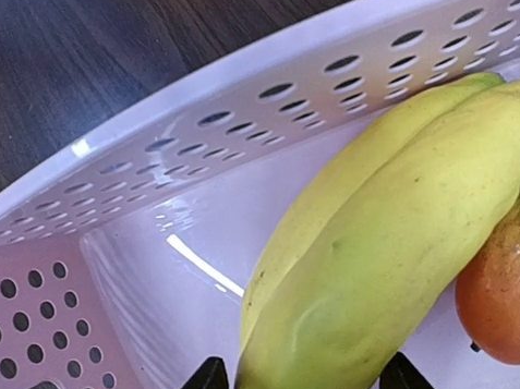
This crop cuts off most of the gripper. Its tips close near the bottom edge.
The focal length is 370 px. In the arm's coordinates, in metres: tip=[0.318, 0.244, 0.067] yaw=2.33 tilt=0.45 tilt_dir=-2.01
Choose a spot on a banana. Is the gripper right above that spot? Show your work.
Banana: at (375, 269)
Spot straight below the gripper: (303, 373)
Gap right in the image: about 0.017 m
Gap up in the image: about 0.034 m
Image right, in the arm's axes = (cos(yaw), sin(yaw)) = (cos(2.33), sin(2.33)) = (-0.688, 0.725)
Image up, in the arm's axes = (-sin(yaw), cos(yaw)) = (-0.725, -0.688)
Move = gap right * image right + gap up * image up = 0.017 * (-0.688, 0.725) + 0.034 * (-0.725, -0.688) = (-0.036, -0.011) m
New position = tip + move = (0.318, 0.244) + (-0.036, -0.011) = (0.282, 0.233) m
Length of the move = sqrt((-0.036)^2 + (-0.011)^2) = 0.038 m
Lined up (within 0.02 m)? 0.038 >= 0.02, so no
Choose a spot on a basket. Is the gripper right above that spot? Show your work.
Basket: at (94, 281)
Spot straight below the gripper: (303, 373)
Gap right in the image: about -0.114 m
Gap up in the image: about 0.003 m
Image right, in the arm's axes = (cos(yaw), sin(yaw)) = (cos(2.33), sin(2.33)) = (-0.688, 0.725)
Image up, in the arm's axes = (-sin(yaw), cos(yaw)) = (-0.725, -0.688)
Move = gap right * image right + gap up * image up = -0.114 * (-0.688, 0.725) + 0.003 * (-0.725, -0.688) = (0.076, -0.085) m
New position = tip + move = (0.318, 0.244) + (0.076, -0.085) = (0.394, 0.159) m
Length of the move = sqrt(0.076^2 + (-0.085)^2) = 0.114 m
Lined up (within 0.02 m)? 0.114 >= 0.02, so no
